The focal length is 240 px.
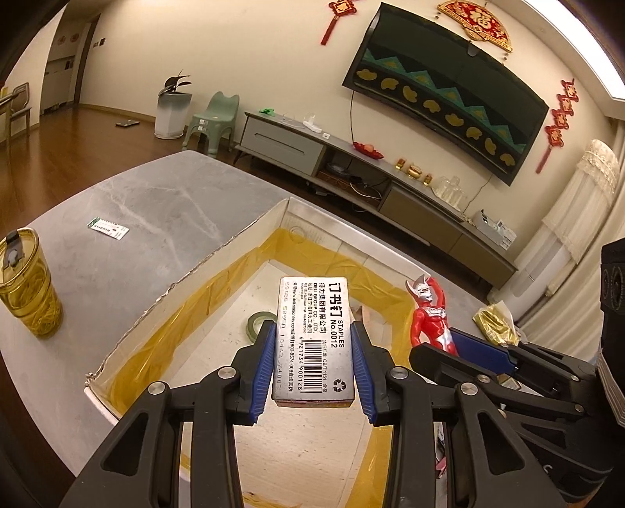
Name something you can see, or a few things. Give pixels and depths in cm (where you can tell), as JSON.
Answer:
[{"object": "yellow tumbler", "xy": [29, 285]}, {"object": "green tape roll", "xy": [256, 324]}, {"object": "small card", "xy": [108, 227], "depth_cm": 29.8}, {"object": "white cardboard container", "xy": [195, 270], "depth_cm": 16.8}]

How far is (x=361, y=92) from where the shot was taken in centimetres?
130.9

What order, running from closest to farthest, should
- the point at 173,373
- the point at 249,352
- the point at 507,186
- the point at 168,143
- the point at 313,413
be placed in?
1. the point at 249,352
2. the point at 173,373
3. the point at 313,413
4. the point at 507,186
5. the point at 168,143

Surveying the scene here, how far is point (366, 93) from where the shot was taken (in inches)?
51.11

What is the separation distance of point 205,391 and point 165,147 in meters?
2.228

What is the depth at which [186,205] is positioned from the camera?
41.6 cm

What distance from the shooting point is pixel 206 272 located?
0.612ft

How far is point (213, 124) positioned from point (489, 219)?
226.8 cm

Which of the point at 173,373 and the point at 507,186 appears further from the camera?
the point at 507,186

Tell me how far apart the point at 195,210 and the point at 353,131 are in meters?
1.547

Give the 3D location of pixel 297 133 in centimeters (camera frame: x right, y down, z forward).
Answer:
(-9.6, -85.3, 139.7)

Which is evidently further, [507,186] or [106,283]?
[507,186]

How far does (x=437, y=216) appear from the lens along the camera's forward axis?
4.455ft

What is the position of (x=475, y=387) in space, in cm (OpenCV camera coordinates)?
(5.9, 4.4, 6.3)

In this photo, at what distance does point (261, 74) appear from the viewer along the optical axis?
57.55 inches

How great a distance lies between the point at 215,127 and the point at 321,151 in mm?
855

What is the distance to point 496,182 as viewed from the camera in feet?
4.490

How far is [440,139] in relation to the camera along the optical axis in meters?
1.385
